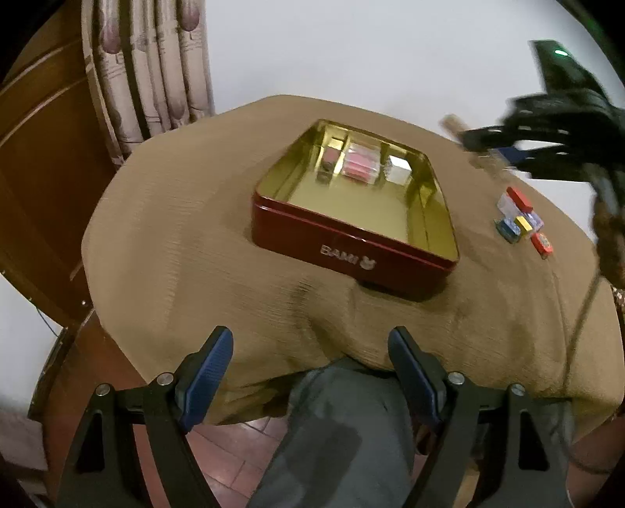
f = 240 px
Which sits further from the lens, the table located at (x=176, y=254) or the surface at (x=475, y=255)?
surface at (x=475, y=255)
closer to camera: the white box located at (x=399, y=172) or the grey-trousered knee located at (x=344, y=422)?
grey-trousered knee
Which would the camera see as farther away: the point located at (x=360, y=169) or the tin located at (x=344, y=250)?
point located at (x=360, y=169)
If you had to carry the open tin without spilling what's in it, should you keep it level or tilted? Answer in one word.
Level
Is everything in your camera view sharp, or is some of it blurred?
Blurred at upper right
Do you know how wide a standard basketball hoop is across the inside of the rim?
About 46 cm (18 inches)
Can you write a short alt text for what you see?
An open red tin with a gold interior holds a few small items on a table covered in brown cloth.
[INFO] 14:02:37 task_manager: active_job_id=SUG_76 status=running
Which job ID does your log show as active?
The active job ID is SUG_76.
